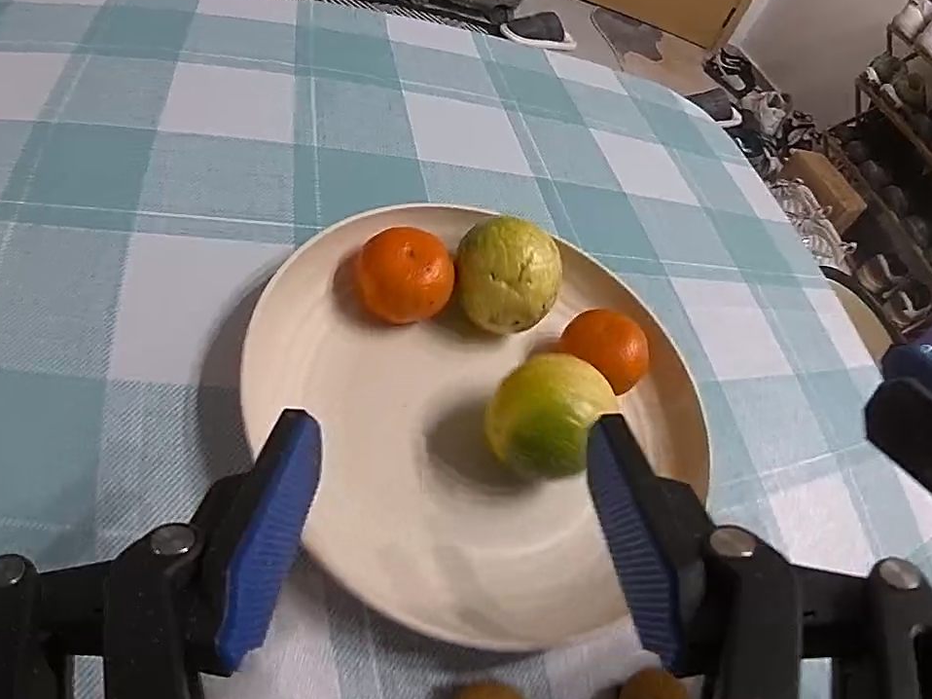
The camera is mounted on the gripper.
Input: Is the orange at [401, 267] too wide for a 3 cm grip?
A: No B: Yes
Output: B
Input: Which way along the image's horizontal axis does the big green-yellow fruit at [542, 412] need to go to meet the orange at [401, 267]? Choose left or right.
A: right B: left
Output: B
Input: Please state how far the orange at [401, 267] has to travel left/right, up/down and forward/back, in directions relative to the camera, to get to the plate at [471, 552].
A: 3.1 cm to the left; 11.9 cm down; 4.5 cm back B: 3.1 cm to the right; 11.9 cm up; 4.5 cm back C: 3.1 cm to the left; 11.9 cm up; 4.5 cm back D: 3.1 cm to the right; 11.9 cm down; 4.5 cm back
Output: D
